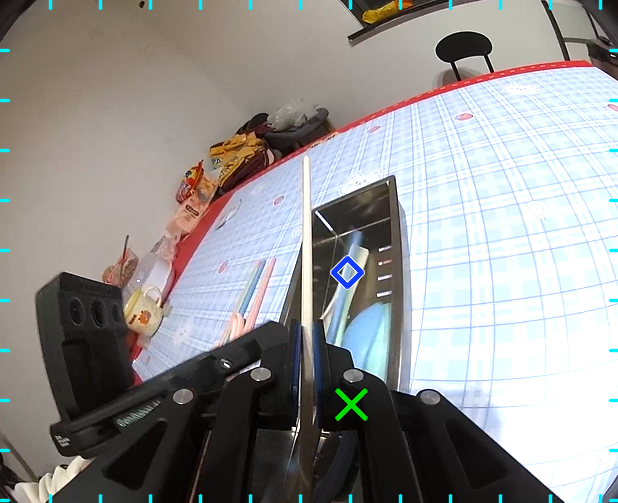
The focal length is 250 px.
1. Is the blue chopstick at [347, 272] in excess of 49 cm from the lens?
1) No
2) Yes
1)
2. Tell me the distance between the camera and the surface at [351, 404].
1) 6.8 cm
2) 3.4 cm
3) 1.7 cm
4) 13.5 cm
1)
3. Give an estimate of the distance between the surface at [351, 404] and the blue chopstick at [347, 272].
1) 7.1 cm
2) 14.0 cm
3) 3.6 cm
2)
